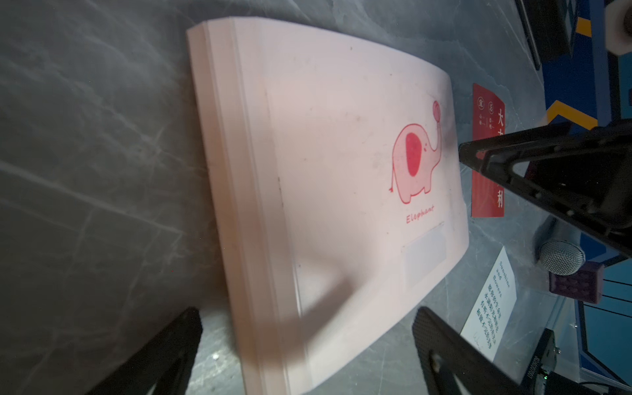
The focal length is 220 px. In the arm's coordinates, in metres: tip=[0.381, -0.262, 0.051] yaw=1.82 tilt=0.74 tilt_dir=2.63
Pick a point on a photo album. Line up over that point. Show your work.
Photo album: at (342, 154)
Where the gripper would land: (309, 319)
Gap right in the picture ≈ 0.016 m
Gap up in the picture ≈ 0.068 m
Picture right, in the arm's axes = (cos(yaw), sin(yaw)) = (cos(1.82), sin(1.82)) = (-0.247, 0.969)
Picture up, in the arm's axes = (-sin(yaw), cos(yaw)) = (-0.969, -0.247)
Move = gap right × picture right + gap up × picture up = 0.016 × (-0.247, 0.969) + 0.068 × (-0.969, -0.247) = (-0.070, -0.001) m
New position = tip + move = (0.381, -0.262) + (-0.070, -0.001) = (0.311, -0.263) m
Distance to move = √((-0.070)² + (-0.001)²) = 0.070 m
Lined up before moving (within 0.02 m)? 0.070 ≥ 0.02, so no
